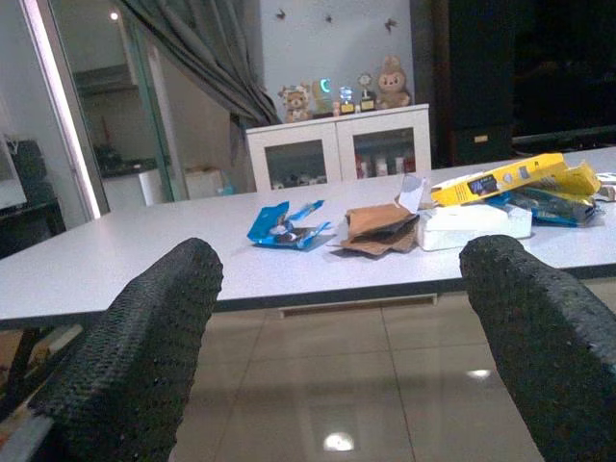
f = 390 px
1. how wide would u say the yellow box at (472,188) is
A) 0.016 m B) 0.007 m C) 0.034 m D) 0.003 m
C)
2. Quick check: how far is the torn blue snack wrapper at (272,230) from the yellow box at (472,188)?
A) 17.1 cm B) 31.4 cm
B)
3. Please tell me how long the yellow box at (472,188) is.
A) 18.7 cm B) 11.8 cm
A)
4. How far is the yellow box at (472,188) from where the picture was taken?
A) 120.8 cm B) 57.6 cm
B)
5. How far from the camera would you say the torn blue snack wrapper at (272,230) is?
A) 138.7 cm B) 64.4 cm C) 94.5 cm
B)
